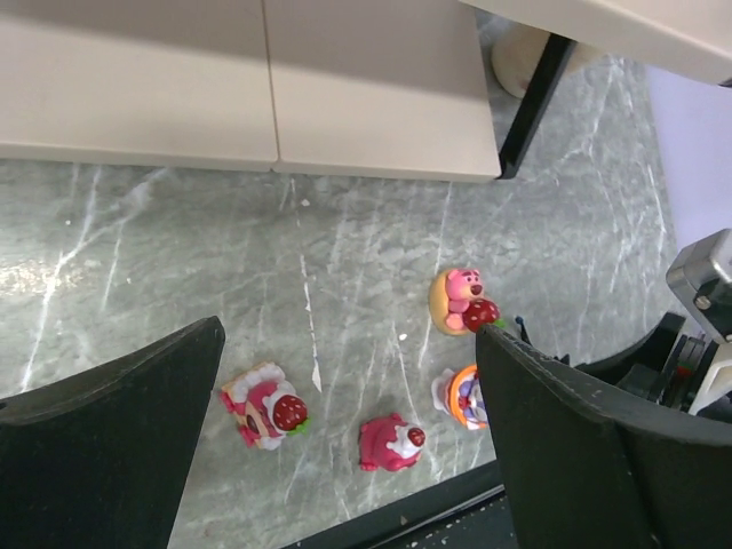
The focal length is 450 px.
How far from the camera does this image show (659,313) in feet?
2.005

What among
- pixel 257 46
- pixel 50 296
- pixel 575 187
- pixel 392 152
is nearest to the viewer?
pixel 50 296

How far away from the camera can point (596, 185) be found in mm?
573

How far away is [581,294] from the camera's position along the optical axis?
0.529 meters

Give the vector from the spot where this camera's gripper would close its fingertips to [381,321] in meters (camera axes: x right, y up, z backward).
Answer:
(0.021, -0.021, -0.237)

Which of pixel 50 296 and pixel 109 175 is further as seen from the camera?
pixel 109 175

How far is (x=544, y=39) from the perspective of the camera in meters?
0.434

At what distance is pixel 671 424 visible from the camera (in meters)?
0.067

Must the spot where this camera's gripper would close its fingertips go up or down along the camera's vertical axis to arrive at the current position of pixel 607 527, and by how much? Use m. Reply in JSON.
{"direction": "down", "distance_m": 0.023}

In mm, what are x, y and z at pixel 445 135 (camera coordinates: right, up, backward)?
(75, 132, -415)

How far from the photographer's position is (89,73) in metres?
0.274

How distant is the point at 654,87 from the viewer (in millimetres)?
685

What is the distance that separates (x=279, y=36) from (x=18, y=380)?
11.56 inches

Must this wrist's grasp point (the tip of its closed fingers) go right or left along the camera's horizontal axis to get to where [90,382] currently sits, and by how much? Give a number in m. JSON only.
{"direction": "left", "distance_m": 0.050}

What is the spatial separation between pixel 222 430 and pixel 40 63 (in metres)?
0.256

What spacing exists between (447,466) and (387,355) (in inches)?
4.70

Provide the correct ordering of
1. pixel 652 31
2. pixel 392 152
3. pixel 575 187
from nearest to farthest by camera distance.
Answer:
pixel 652 31 → pixel 392 152 → pixel 575 187

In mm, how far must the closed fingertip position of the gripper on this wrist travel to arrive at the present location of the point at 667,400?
178

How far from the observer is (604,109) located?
0.605 m

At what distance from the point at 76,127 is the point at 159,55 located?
74 mm

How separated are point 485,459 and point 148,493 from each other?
0.384 m

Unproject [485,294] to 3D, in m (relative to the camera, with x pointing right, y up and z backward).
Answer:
(0.122, -0.017, -0.451)

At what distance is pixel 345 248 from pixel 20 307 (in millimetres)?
225

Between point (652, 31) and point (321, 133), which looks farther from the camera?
point (321, 133)

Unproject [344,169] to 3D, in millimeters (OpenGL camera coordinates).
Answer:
(-16, 88, -368)

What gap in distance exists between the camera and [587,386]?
3.59 inches

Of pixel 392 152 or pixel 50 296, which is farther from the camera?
pixel 392 152
